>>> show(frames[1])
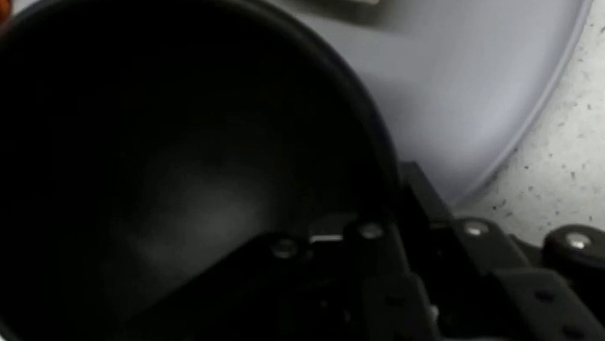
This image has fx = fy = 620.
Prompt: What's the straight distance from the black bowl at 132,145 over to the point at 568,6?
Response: That's roughly 6.1 in.

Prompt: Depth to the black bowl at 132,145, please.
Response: 7.3 in or so.

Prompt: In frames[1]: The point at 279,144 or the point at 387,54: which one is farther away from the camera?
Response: The point at 387,54 lies farther out.

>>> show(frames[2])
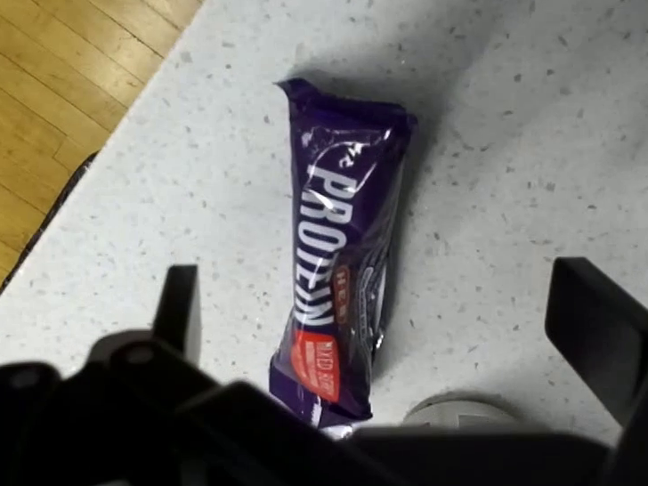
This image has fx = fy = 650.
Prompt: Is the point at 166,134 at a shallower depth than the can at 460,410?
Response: Yes

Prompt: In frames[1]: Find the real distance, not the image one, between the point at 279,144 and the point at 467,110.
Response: Estimated: 3.0 in.

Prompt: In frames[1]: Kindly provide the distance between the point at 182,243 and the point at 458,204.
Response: Around 4.3 in.

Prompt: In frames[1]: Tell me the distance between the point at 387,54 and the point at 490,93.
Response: It comes to 1.6 in.

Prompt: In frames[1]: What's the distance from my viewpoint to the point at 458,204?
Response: The depth is 9.5 in.

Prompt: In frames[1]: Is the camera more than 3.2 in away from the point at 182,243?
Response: Yes

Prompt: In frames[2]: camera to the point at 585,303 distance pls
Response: Roughly 6.0 in from the viewpoint.

